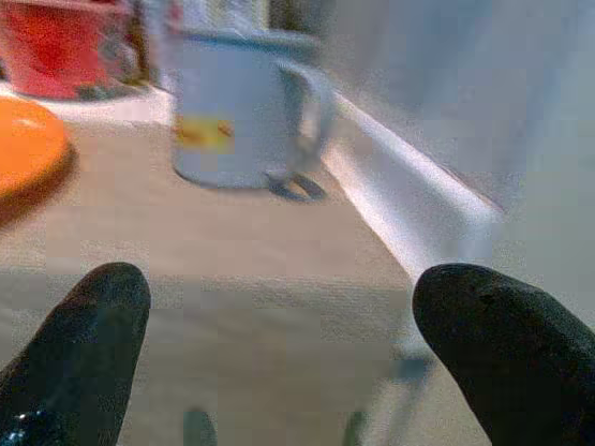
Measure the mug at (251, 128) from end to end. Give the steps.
Real size ≈ 8.0 cm
Opposite edges: (250, 187), (255, 32)
Apparent size = √((255 − 250)² + (187 − 32)²) = 155 px
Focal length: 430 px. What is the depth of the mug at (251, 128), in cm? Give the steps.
Distance = focal length × real size / apparent size = 430 × 8.0 / 155 = 22.2 cm
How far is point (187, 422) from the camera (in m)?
0.215
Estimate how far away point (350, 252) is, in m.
0.199
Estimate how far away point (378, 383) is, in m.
0.206
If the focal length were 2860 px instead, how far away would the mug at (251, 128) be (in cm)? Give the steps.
Distance = focal length × real size / apparent size = 2860 × 8.0 / 155 = 147.6 cm
